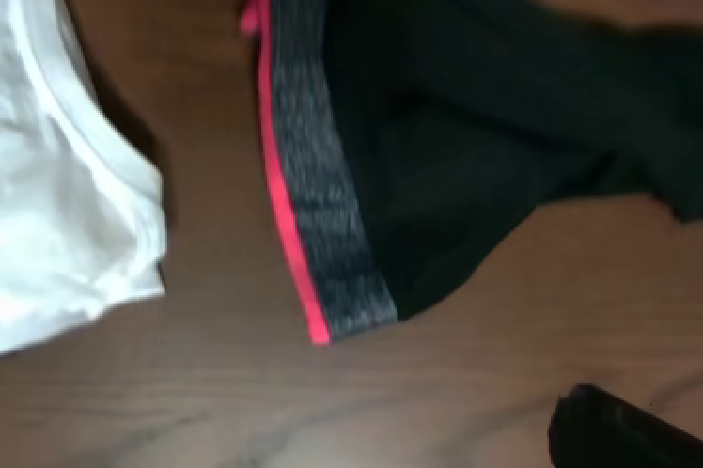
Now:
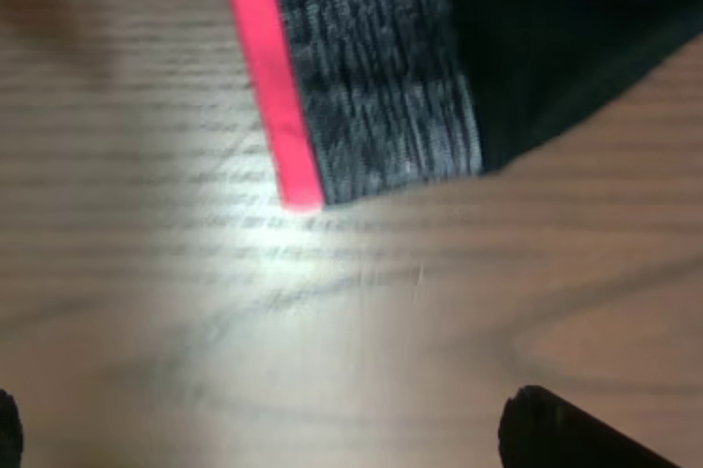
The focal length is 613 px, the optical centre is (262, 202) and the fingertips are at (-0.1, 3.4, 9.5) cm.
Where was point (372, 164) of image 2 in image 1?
[347, 313]
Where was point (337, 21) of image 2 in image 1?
[325, 253]
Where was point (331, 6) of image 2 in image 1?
[323, 248]
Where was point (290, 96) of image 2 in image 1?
[309, 285]
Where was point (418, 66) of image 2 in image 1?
[360, 269]
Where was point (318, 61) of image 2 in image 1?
[320, 270]
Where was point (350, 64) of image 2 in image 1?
[333, 271]
